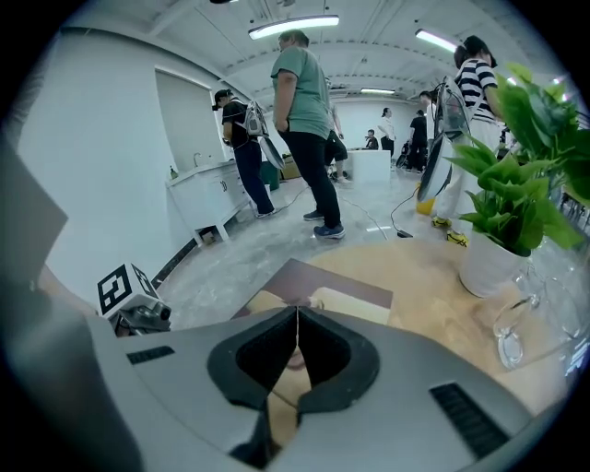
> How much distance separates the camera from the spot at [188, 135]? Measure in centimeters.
153.2 centimeters
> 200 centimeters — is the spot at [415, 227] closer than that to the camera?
yes
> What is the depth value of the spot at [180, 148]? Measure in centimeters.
143.0 centimeters
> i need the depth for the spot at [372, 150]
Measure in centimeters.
217.5 centimeters
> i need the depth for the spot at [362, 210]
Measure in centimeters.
141.6 centimeters
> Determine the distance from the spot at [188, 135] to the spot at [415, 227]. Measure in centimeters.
311.0 centimeters
